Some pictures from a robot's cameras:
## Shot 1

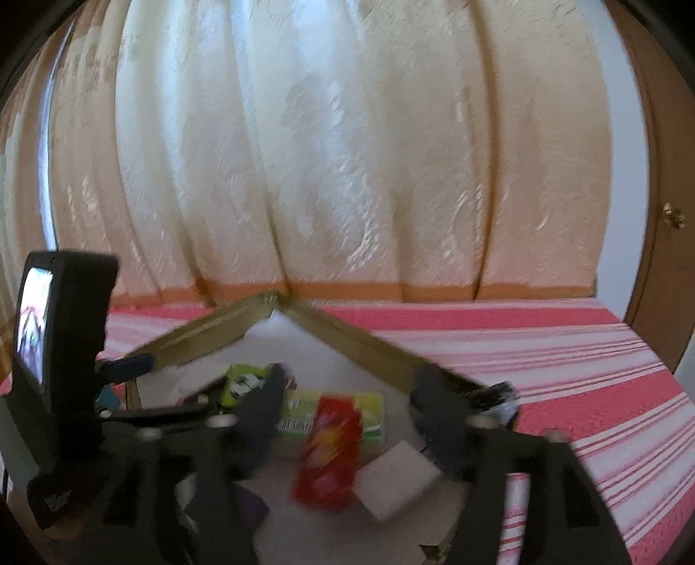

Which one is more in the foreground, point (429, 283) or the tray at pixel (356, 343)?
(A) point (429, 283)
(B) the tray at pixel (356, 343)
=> B
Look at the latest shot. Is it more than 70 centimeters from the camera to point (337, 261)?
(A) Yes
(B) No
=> B
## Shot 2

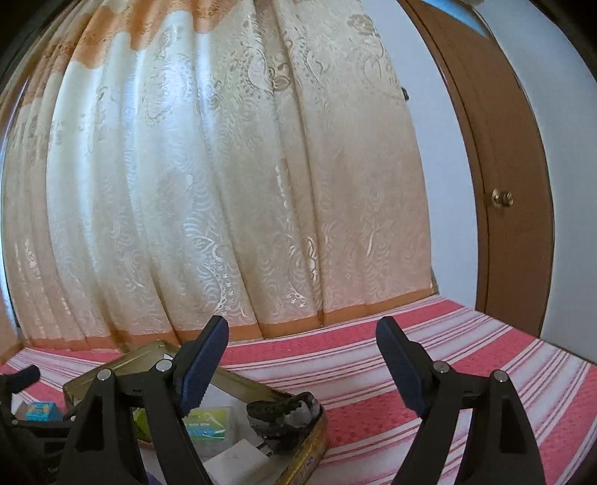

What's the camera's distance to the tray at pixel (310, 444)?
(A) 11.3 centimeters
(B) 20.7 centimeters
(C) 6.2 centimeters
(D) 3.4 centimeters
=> A
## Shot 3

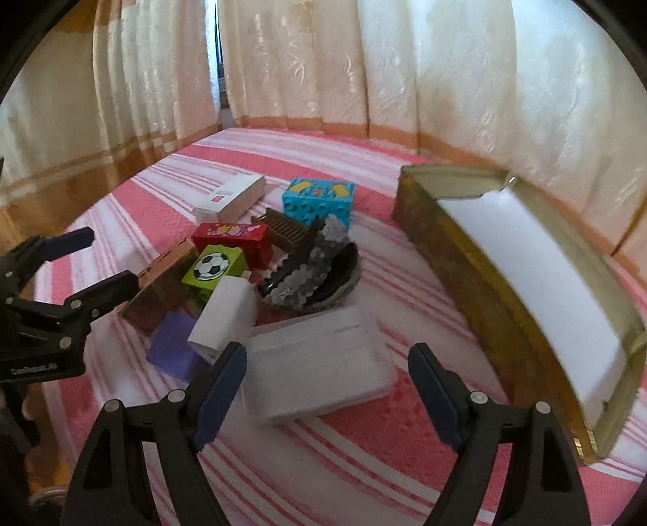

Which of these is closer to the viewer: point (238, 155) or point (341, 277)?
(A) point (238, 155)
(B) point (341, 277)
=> B
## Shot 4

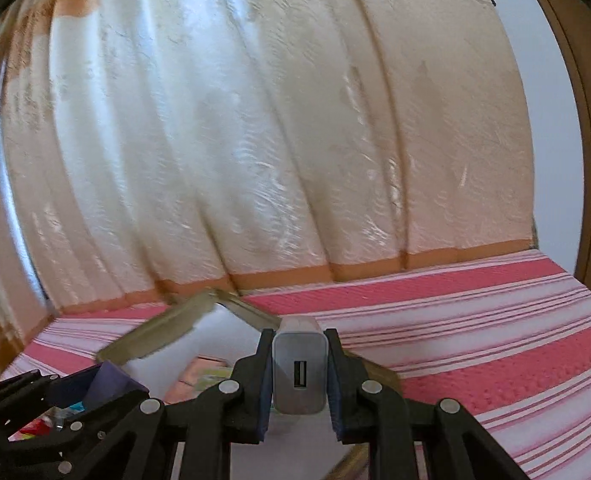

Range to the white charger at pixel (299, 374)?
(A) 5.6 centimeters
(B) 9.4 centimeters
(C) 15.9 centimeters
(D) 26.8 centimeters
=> B
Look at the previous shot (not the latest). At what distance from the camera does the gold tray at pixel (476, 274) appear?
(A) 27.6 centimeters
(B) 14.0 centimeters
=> B
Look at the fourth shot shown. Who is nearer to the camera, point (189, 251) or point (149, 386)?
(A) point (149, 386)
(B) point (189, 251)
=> A
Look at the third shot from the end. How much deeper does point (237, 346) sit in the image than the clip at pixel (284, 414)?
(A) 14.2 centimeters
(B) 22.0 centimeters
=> B
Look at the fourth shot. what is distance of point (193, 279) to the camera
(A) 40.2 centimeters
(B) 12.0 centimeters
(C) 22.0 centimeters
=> A
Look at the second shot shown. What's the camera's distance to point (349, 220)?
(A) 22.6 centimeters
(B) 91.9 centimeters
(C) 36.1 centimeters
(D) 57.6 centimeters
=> C
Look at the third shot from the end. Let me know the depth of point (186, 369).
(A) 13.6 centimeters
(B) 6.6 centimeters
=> B
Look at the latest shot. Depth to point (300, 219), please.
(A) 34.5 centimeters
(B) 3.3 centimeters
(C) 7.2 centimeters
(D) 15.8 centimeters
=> A
